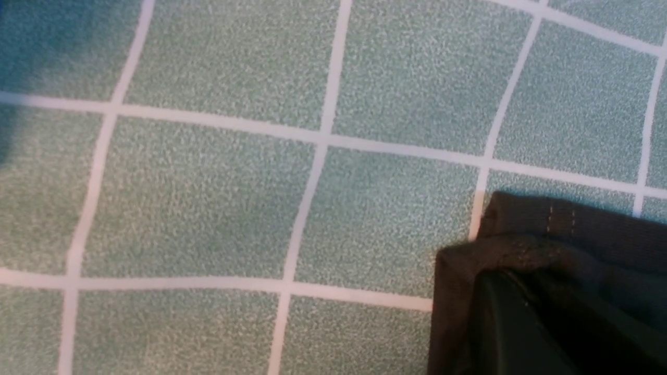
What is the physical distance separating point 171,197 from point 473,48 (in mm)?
83

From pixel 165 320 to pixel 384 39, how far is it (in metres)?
0.084

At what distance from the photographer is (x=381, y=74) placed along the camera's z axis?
0.116 metres

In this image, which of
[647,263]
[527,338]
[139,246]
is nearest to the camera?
[527,338]

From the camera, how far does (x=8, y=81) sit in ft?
0.332

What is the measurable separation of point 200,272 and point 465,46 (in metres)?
0.085

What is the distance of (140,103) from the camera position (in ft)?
0.347

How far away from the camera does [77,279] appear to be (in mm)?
104

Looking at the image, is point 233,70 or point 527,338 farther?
point 233,70

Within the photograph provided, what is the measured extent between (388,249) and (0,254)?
0.087 m

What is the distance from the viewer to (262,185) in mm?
111

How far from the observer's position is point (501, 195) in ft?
0.400

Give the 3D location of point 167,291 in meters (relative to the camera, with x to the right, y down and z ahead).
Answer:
(-0.039, 0.022, 0.108)

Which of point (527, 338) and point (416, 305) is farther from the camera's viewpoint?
point (416, 305)

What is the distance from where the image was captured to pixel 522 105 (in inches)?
4.87

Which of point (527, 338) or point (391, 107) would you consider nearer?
point (527, 338)

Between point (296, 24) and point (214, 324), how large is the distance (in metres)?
0.073

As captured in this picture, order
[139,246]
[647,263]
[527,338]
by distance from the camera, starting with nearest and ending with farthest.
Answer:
[527,338] < [139,246] < [647,263]

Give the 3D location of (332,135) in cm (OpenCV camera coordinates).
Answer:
(-0.1, -1.4, 11.4)

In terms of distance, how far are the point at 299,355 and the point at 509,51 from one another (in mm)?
93

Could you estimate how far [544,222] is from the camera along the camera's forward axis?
0.393ft

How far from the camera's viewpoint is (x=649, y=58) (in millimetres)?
131

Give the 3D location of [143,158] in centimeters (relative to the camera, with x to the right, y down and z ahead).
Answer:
(-4.3, -0.8, 10.6)
